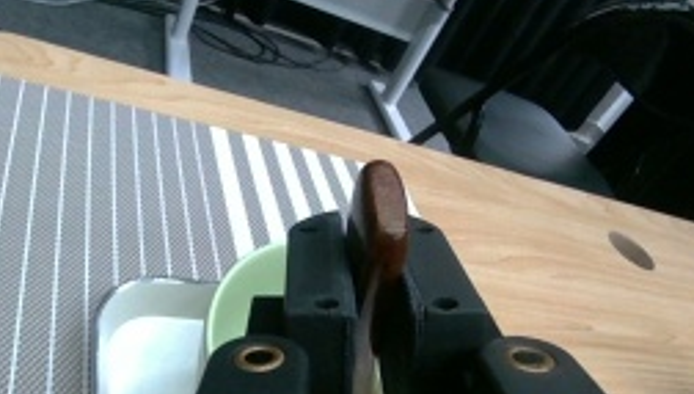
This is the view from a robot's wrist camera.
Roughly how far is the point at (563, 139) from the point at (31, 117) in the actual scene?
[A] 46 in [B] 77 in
A

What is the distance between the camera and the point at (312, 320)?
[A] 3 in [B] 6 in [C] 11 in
A

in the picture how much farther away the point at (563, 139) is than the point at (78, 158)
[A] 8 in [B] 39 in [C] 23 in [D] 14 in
B

